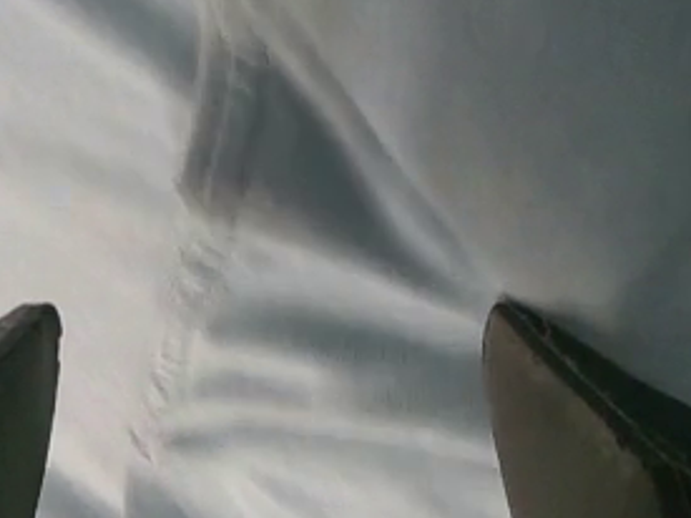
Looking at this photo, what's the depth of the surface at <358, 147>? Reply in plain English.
The z-distance from the camera to the surface at <358, 147> is 14.5 centimeters.
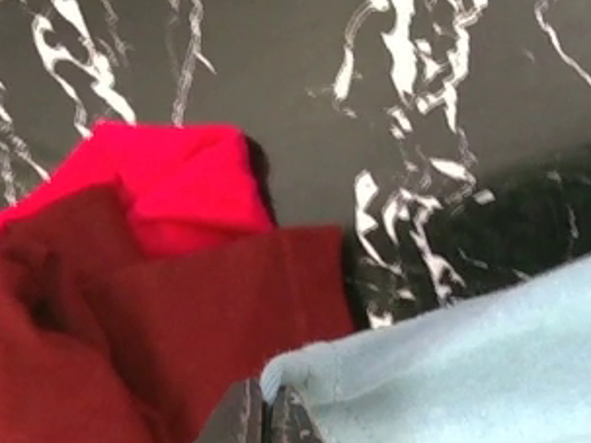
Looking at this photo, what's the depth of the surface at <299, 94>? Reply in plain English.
The z-distance from the camera to the surface at <299, 94> is 31.1 centimeters.
